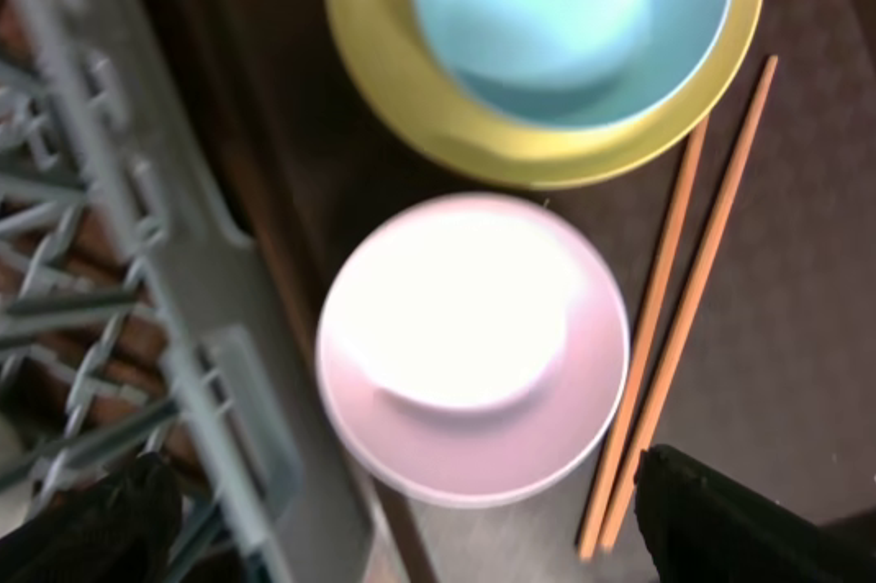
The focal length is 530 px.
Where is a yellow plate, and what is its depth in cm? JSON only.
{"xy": [508, 154], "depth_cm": 23.4}
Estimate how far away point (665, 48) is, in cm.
21.3
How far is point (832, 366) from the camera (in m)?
0.245
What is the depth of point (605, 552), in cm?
25.1
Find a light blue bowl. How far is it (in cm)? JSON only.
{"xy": [570, 59], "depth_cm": 23.7}
